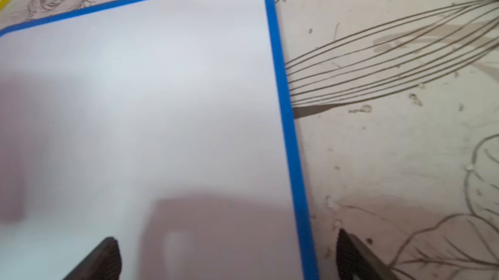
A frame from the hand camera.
Query: What's the left-right separation from the fingertips to the blue-rimmed whiteboard at pixel (122, 125) in millimetres? A rough figure will do.
Result: left: 60 mm
Query: up or down, gripper frame, gripper line to the blue-rimmed whiteboard at pixel (122, 125), how far
(in millimetres) A rough figure will do.
Result: up: 14 mm
Query: Still short of the blue-rimmed whiteboard at pixel (122, 125) after the jaws advance 30 mm straight ahead?
Result: yes
